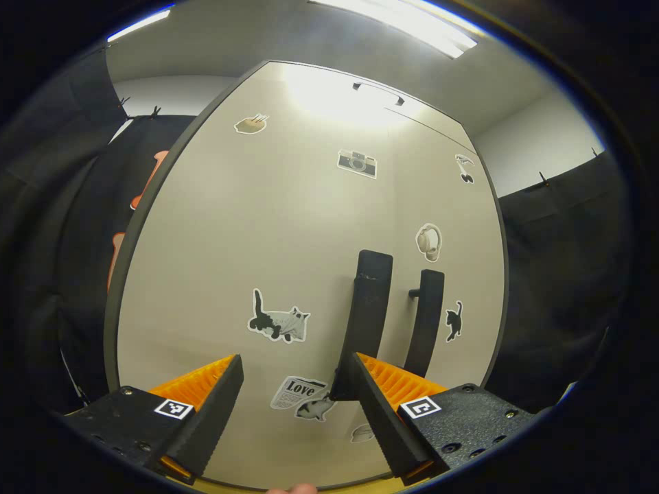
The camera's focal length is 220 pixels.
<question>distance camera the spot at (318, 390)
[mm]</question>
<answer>roughly 153 mm</answer>
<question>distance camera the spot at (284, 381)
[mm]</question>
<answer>roughly 148 mm</answer>
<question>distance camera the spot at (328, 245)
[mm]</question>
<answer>roughly 198 mm</answer>
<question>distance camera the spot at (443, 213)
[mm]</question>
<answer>roughly 261 mm</answer>
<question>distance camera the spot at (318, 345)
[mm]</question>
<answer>roughly 167 mm</answer>
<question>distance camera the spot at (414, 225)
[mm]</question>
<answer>roughly 237 mm</answer>
